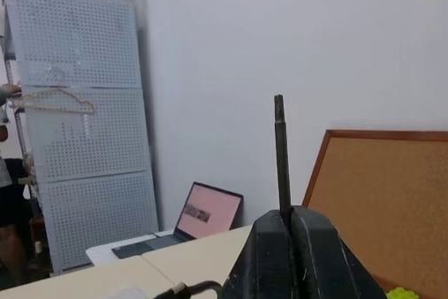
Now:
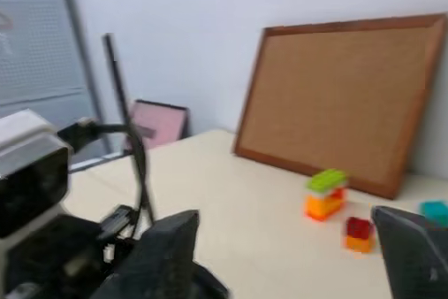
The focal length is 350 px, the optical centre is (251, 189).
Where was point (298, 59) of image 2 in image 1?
[362, 163]
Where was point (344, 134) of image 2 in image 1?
[412, 246]
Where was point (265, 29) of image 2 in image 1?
[329, 131]
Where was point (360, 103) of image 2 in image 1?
[430, 215]
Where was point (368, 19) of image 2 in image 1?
[438, 130]
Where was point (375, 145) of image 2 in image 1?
out of view
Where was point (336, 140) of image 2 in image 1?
[403, 251]
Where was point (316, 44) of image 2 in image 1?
[382, 151]
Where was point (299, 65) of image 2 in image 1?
[363, 170]
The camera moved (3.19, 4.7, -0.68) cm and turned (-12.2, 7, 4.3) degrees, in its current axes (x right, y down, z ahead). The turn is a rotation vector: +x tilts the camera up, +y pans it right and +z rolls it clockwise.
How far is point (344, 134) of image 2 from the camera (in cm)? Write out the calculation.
Same point in image 1: (412, 246)
Lens distortion: small
With the camera's turn undone = (412, 246) rotated by (12.2, -7, -4.3) degrees = (362, 160)
Shift in y = 160 - 134 = 26 px
Pixels from centre = 160 - 189 = -29 px
Depth = (focal length × move down - pixels from centre × move ahead) / shift = (350 × 4.7 - (-29) × (-0.68)) / 26 = (1645 - 19.72) / 26 = 1625.28 / 26 = 62.5 cm
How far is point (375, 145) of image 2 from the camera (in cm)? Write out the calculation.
Same point in image 1: out of view, so can't triangulate
Depth by eye ≈ 57.9 cm
